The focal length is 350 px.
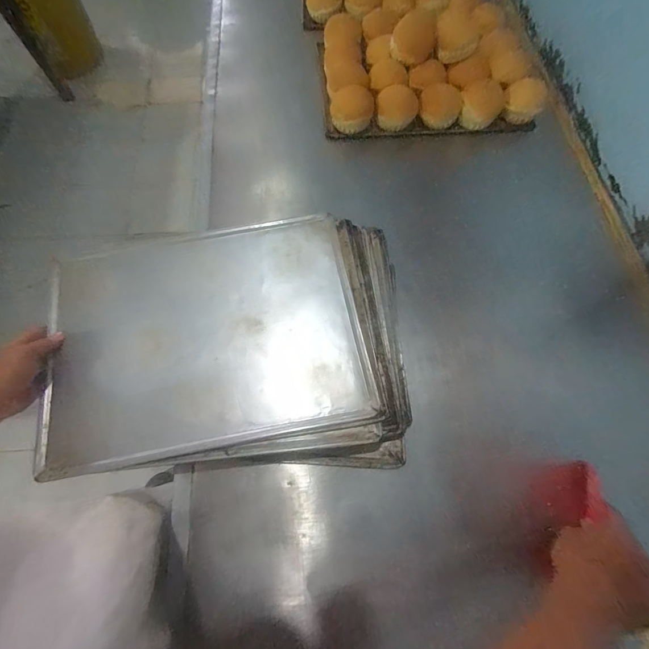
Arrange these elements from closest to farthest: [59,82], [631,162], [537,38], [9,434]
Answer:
[9,434] < [631,162] < [537,38] < [59,82]

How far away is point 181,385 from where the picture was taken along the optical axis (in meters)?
0.493

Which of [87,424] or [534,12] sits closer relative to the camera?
[87,424]

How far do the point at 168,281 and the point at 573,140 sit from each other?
85.2 cm

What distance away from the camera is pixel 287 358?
51.0 centimetres

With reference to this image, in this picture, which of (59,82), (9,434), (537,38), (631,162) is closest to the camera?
(9,434)

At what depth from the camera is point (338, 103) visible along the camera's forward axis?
69.4 centimetres

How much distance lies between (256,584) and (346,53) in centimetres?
100.6

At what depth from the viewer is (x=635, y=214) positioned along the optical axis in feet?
2.245

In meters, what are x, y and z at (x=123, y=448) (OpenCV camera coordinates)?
(-0.264, 0.161, 0.456)

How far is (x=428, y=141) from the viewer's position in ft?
2.464

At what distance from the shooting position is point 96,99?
2.034 meters

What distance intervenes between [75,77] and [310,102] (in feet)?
6.751

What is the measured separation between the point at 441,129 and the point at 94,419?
828 mm

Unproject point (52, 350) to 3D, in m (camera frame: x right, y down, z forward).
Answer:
(-0.387, 0.037, 0.482)

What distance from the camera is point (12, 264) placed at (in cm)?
143.8

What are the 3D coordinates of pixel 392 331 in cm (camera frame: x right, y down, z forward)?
(10.4, 0.9, 56.0)

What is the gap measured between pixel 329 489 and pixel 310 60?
92.6 centimetres

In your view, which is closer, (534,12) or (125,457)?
(125,457)

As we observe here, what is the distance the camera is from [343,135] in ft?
2.417

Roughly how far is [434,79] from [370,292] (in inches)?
20.02

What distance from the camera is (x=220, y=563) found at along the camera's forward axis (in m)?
0.464

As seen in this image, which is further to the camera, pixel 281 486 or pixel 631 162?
pixel 631 162
